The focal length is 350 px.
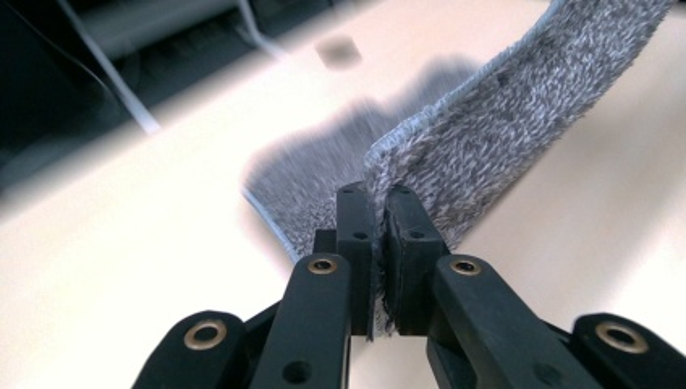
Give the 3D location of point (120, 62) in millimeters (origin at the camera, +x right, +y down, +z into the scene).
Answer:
(-1197, -711, 1872)

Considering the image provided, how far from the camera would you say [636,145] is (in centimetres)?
25.2

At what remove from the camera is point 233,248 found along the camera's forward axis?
24.4 centimetres

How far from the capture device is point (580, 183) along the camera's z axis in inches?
9.36

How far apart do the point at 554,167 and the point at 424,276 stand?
0.22 m

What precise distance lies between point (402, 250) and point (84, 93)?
218.2 cm

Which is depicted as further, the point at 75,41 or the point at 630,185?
the point at 75,41

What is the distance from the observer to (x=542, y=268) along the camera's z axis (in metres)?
0.20

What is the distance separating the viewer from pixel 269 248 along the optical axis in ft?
0.79

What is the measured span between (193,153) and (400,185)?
258 millimetres

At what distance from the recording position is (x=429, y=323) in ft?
0.27

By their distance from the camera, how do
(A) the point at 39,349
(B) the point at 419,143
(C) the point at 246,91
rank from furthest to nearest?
(C) the point at 246,91 → (A) the point at 39,349 → (B) the point at 419,143

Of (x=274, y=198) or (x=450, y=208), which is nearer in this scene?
(x=450, y=208)

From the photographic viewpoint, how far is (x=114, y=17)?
1638mm

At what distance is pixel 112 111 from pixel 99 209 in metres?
1.66

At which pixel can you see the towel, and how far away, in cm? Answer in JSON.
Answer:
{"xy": [486, 138], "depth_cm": 14.1}

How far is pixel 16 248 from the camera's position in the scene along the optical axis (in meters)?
0.27

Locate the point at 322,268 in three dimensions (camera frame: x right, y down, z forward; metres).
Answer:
(-0.004, 0.015, 0.074)
